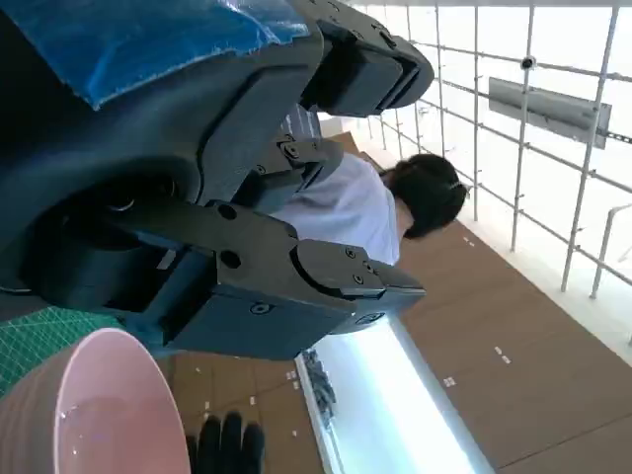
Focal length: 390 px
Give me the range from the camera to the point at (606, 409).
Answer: Approx. 1.719m.
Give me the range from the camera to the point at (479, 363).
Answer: Approx. 2.022m.
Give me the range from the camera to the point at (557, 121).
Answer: Approx. 2.530m.
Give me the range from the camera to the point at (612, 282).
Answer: Approx. 2.428m.
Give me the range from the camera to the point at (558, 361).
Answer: Approx. 1.935m.
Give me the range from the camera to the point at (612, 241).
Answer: Approx. 2.392m.
